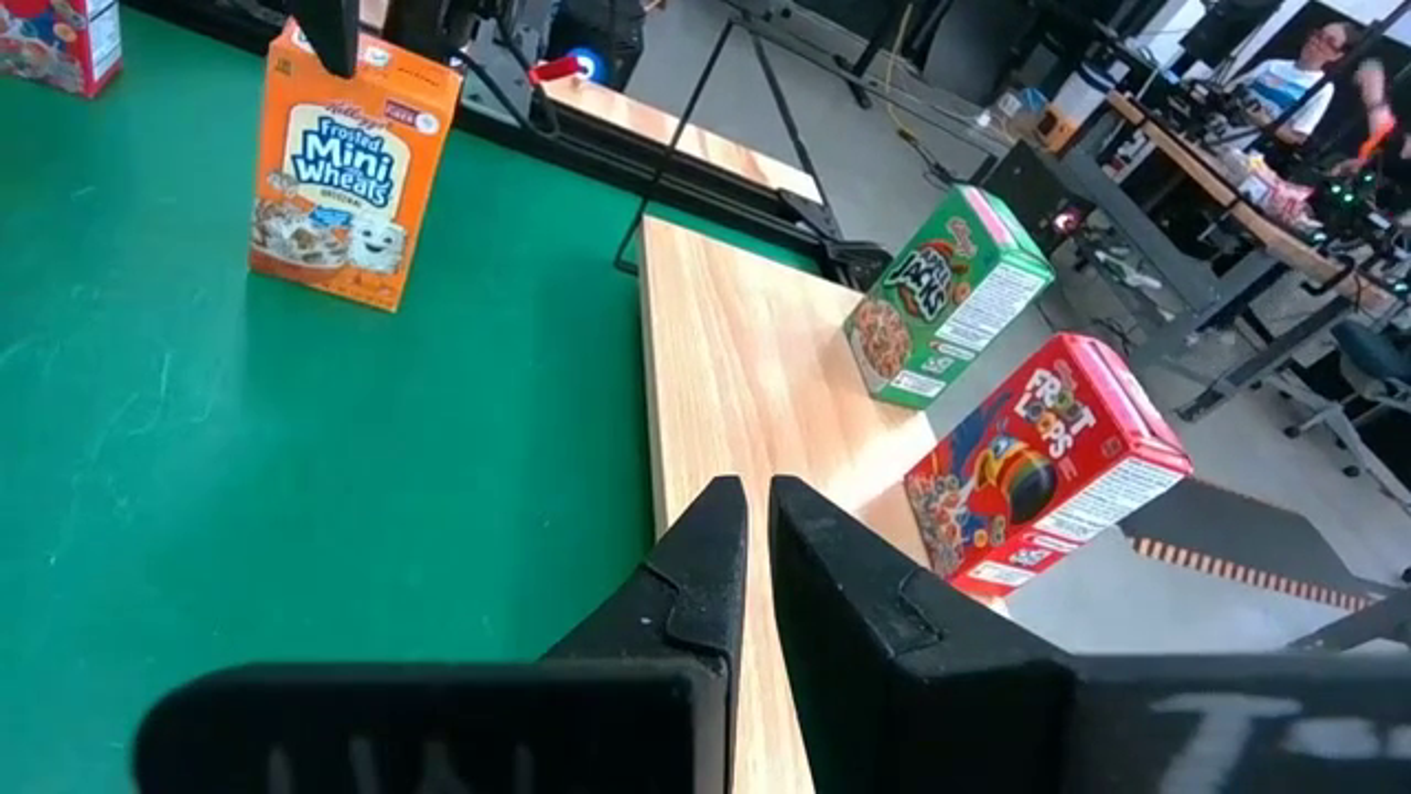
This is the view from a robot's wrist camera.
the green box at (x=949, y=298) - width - 8.2 centimetres.
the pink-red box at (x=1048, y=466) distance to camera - 32.6 centimetres.
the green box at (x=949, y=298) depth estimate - 40.9 centimetres.
